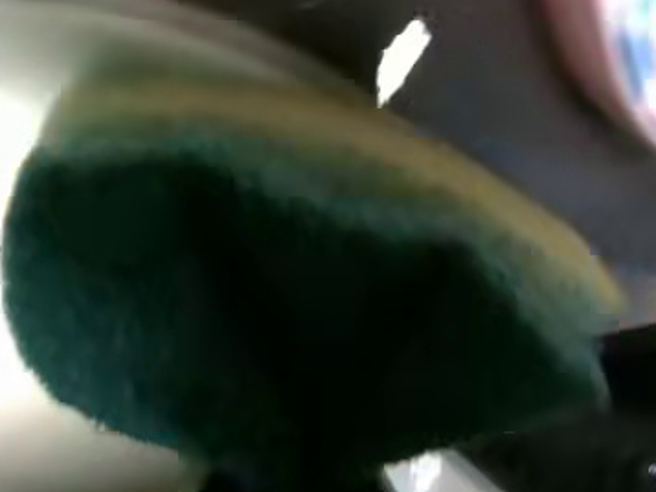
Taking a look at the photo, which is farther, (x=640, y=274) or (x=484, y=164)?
(x=640, y=274)

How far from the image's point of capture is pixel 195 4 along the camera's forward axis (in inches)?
3.49

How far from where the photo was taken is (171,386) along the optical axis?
8.0 cm

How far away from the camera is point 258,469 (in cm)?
7.5

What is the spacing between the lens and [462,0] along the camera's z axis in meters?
0.12

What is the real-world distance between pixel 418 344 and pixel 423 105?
2.20 inches

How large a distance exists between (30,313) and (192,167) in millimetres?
30

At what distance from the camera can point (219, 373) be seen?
0.261 feet

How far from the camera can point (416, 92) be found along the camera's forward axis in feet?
0.39

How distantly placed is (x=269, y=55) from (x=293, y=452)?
0.06m

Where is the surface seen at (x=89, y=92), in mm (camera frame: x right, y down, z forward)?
(-34, -22, 84)

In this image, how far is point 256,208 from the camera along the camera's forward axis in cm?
8.1

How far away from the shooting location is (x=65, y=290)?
0.08m

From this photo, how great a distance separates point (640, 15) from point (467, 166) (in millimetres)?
61

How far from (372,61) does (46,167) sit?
61 millimetres

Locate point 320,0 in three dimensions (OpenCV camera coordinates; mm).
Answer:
(-1, -42, 101)

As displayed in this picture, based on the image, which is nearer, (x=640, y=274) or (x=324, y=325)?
(x=324, y=325)

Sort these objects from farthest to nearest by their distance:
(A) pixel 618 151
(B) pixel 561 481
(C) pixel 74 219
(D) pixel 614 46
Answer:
(A) pixel 618 151 > (D) pixel 614 46 > (B) pixel 561 481 > (C) pixel 74 219

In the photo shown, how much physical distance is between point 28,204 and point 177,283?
2.3 centimetres

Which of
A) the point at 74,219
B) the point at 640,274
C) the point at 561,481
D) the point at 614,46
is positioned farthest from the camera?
the point at 640,274

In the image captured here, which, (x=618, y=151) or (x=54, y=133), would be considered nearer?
(x=54, y=133)

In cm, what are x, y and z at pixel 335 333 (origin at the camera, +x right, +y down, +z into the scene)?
(0.1, 1.2, 8.1)

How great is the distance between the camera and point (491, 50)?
127mm
